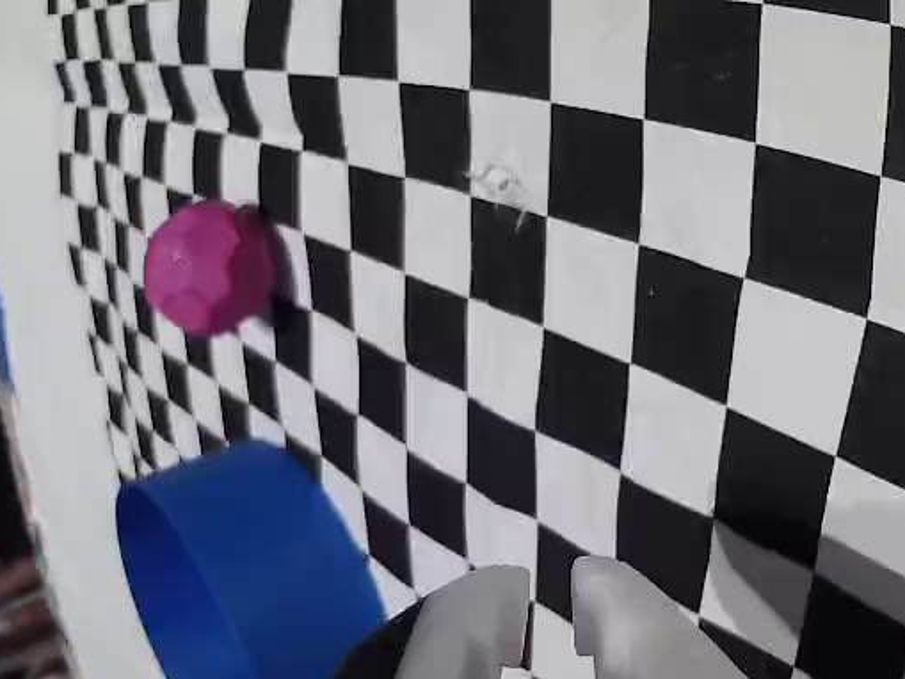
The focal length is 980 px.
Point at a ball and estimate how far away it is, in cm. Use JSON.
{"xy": [208, 267], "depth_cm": 21.5}
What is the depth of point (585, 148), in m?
0.149
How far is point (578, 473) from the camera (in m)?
0.174
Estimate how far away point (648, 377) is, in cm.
15.4
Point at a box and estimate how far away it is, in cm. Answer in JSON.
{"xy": [249, 596], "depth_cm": 22.9}
